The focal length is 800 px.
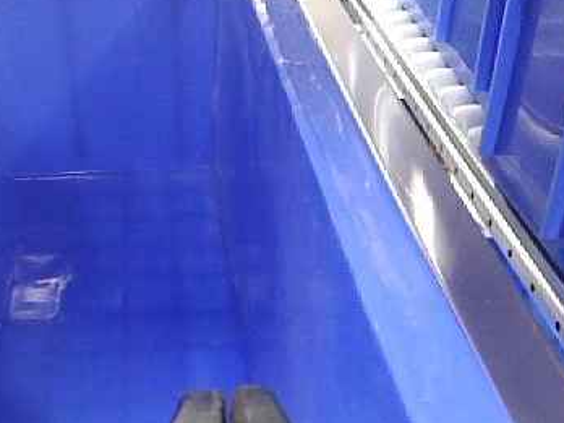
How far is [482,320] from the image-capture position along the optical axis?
0.387 metres

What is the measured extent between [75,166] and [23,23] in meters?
0.100

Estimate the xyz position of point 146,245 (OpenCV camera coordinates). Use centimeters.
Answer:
(-8.1, 2.0, 47.3)

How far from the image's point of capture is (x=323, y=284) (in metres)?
0.223

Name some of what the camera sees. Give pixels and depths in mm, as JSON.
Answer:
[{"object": "roller track", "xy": [433, 64], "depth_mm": 736}]

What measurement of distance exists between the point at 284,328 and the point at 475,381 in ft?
0.429

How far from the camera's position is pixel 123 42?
1.626 ft

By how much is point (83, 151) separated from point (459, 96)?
0.322 meters

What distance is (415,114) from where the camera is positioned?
27.44 inches

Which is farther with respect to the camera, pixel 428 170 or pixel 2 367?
pixel 428 170

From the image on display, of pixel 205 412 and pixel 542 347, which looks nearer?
pixel 205 412

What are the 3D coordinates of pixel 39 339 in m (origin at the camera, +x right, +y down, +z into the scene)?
(-0.123, 0.065, 0.398)

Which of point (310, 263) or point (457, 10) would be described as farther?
point (457, 10)

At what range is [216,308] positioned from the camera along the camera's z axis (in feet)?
1.392

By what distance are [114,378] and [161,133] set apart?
20.3 cm

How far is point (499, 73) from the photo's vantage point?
0.545 meters

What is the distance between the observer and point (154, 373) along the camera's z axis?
382 mm

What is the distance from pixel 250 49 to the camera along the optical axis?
361 mm
